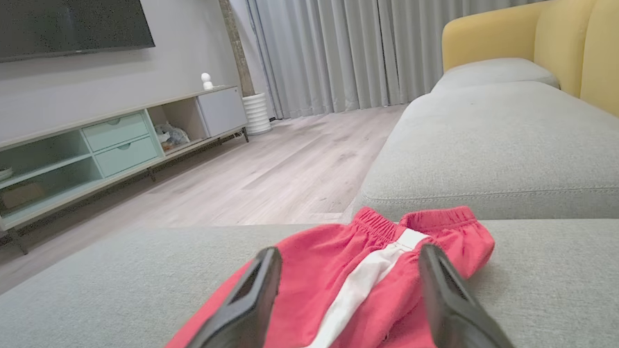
Work out how far the surface at (357, 6) is from the surface at (290, 57). (in meters)
Answer:
0.89 m.
Check whether the surface at (357, 6) lies at a greater depth than the surface at (441, 100). (Y/N)
Answer:
Y.
In this picture, how far from the camera is the surface at (463, 326), in meters?
Answer:
0.07 m.
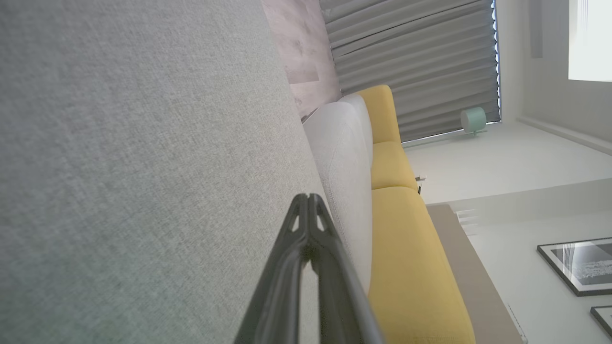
Work out how far the surface at (463, 168) is from the surface at (118, 306). (in meters)
Answer:
2.78 m.
Check whether the surface at (445, 39) lies at a greater depth than the surface at (463, 168). (Y/N)
Answer:
Y.
In this picture, how far from the camera is the surface at (153, 116), in meters?
Answer:
0.13 m.
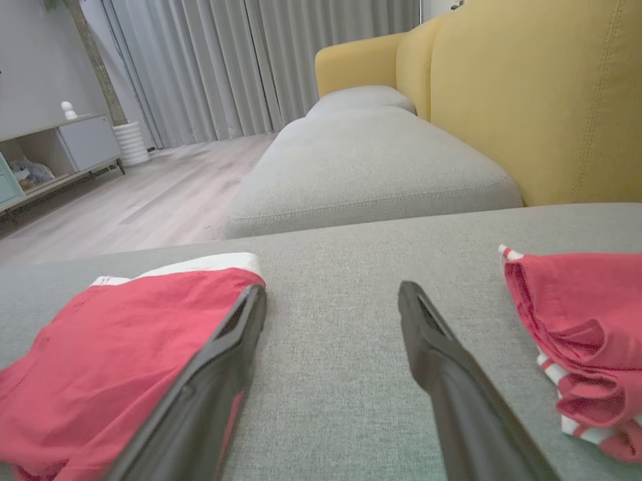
Work out how far the surface at (112, 137) is from the surface at (570, 164). (in meters)
Answer:
3.14 m.
Check whether the surface at (214, 434) lies at a greater depth than the surface at (17, 139). (Y/N)
Answer:
N.
In this picture, how far from the camera is the surface at (289, 190), in meters?
Answer:
0.63 m.
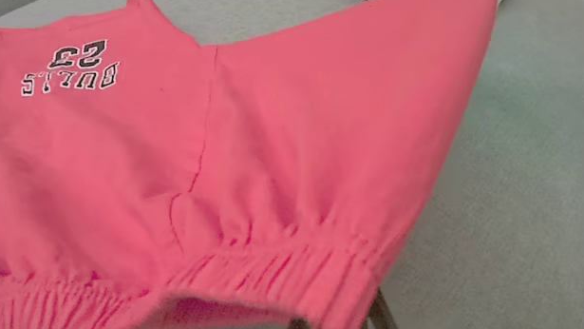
Work out how far the surface at (492, 325) is from the surface at (152, 269). (in meters)
Answer:
0.17 m.
Check whether the surface at (152, 269) lies at a greater depth than the surface at (102, 144). (Y/N)
Answer:
N.
In this picture, how far from the camera is the surface at (492, 325), in meters?
Answer:
0.22 m.
